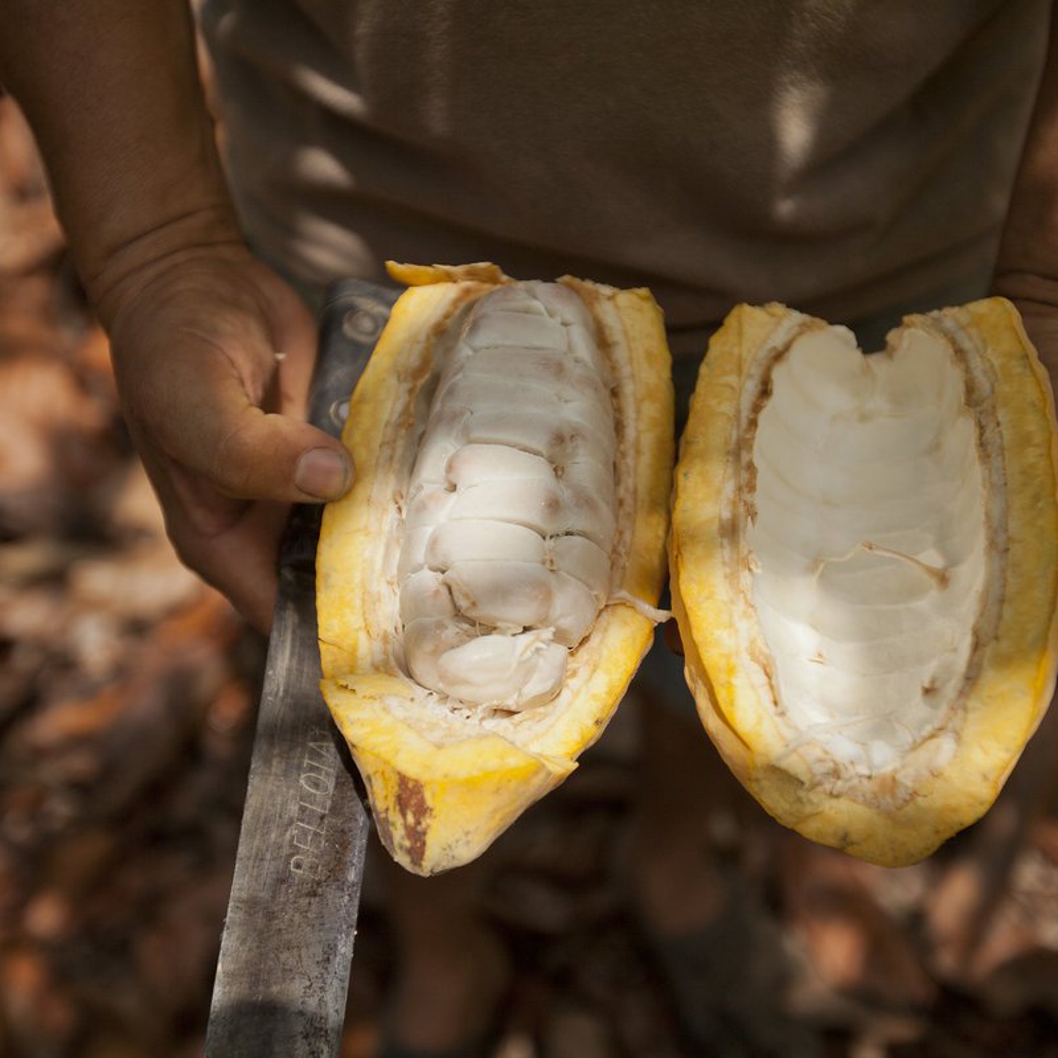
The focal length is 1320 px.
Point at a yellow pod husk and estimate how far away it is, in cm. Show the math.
Location: (359, 583)
Opposite edges: (426, 869), (564, 279)
Size in the image = √((564 - 426)² + (869 - 279)²) = 606 px
True size ≈ 17.0 cm
Distance from the camera = focal length · true size / size in the image = 1320 · 17.0 / 606 = 37.0 cm
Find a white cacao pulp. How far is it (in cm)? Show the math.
Location: (870, 544)
Opposite edges: (848, 332), (866, 773)
Size in the image = √((866 - 848)² + (773 - 332)²) = 441 px
True size ≈ 12.7 cm
Distance from the camera = focal length · true size / size in the image = 1320 · 12.7 / 441 = 38.0 cm
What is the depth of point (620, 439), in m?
0.398
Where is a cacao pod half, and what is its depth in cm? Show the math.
Location: (492, 546)
Opposite edges: (430, 869), (545, 284)
Size in the image = √((545 - 430)² + (869 - 284)²) = 596 px
True size ≈ 16.7 cm
Distance from the camera = focal length · true size / size in the image = 1320 · 16.7 / 596 = 37.0 cm
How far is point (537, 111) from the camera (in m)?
0.395
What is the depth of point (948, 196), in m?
0.440
